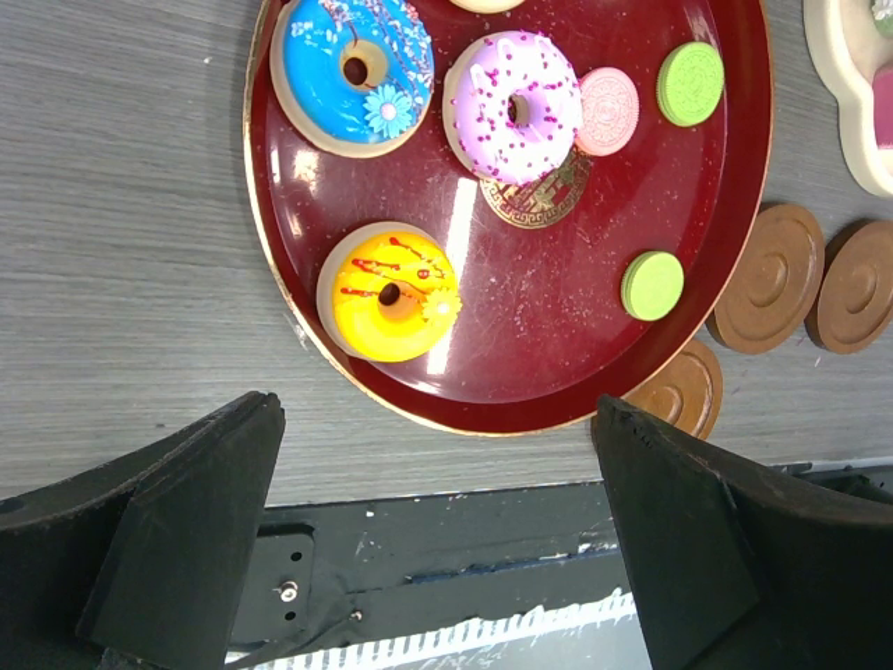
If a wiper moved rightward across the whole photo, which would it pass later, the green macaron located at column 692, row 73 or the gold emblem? the green macaron
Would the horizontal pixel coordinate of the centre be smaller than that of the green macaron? yes
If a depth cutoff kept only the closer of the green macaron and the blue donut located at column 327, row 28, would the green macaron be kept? no
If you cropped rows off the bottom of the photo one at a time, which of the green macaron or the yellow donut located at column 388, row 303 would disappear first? the yellow donut
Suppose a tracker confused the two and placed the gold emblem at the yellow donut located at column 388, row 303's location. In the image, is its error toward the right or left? left
